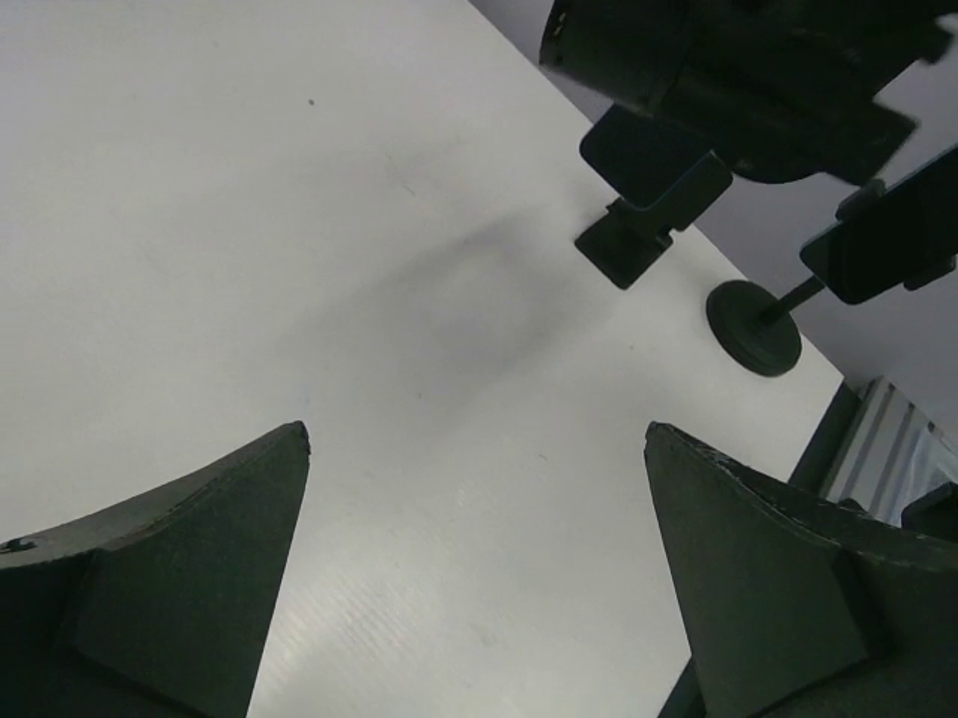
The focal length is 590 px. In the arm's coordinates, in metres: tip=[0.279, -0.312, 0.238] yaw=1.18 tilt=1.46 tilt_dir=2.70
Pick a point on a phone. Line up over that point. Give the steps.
Phone: pixel (654, 162)
Spot straight below the gripper: (319, 600)
Offset right in the picture: about 0.157 m
Offset up in the picture: about 0.263 m
Picture right, in the arm's axes = (cos(yaw), sin(yaw)) = (cos(1.18), sin(1.18)) = (0.381, 0.925)
Picture up, in the arm's axes = (-sin(yaw), cos(yaw)) = (-0.925, 0.381)
Move = offset right * picture right + offset up * picture up = 0.157 * (0.381, 0.925) + 0.263 * (-0.925, 0.381) = (-0.183, 0.245) m
New position = tip + move = (0.279, -0.312) + (-0.183, 0.245) = (0.096, -0.067) m
Distance to move = sqrt((-0.183)^2 + 0.245^2) = 0.306 m
Already lined up (within 0.02 m)? 0.306 >= 0.02, so no
